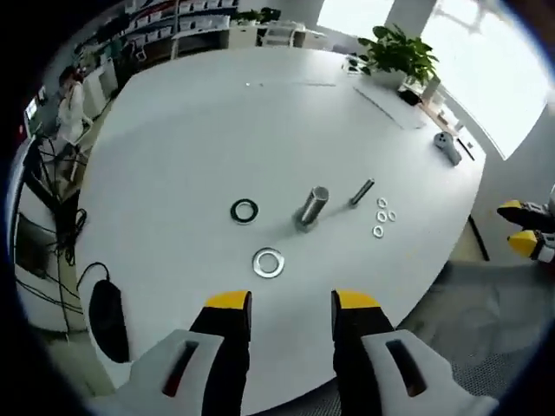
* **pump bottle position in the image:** no pump bottle in view
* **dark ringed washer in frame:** YES
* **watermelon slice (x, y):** not in view
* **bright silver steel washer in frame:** YES
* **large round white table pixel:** column 191, row 139
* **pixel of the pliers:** not in frame
